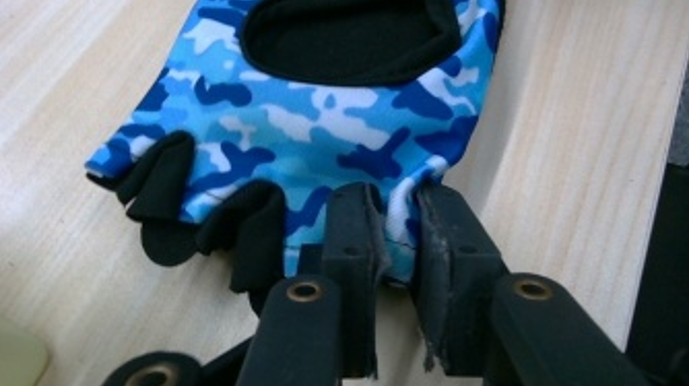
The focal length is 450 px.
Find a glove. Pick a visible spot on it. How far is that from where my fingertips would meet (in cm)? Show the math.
Where the fingertips would meet: at (393, 217), depth ~ 11.4 cm
Glove: at (316, 93), depth ~ 8.8 cm
Ahead = object depth - fingertip depth = 8.8 - 11.4 = -2.6 cm
Right of the fingertips ~ -1.7 cm
Down from the fingertips ~ -2.6 cm
Distance = sqrt(ahead**2 + right**2 + down**2) = sqrt((-2.6)**2 + (-1.7)**2 + (-2.6)**2) = 4.1 cm
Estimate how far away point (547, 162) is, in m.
0.121
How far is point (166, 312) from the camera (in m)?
0.117
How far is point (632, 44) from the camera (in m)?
0.133
